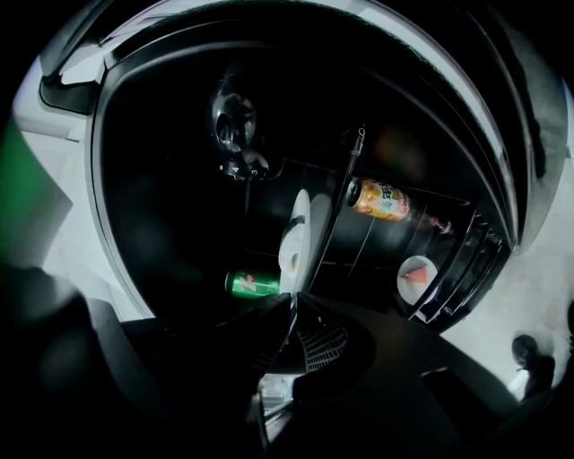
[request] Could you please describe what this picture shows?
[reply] A wide-angle view looks down on a dark surface holding a few items, including drink containers and a small white dish, with a dark gripper at the bottom edge.
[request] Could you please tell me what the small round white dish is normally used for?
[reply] It is normally used for holding or serving small amounts of food.
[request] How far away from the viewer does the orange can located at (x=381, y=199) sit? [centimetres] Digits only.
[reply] 19.0
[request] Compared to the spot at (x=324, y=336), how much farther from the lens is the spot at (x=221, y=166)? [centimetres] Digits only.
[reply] 2.3
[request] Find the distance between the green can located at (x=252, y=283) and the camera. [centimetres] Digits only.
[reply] 23.3
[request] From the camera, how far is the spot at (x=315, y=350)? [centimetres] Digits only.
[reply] 7.0
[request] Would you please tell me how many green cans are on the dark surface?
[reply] One green can
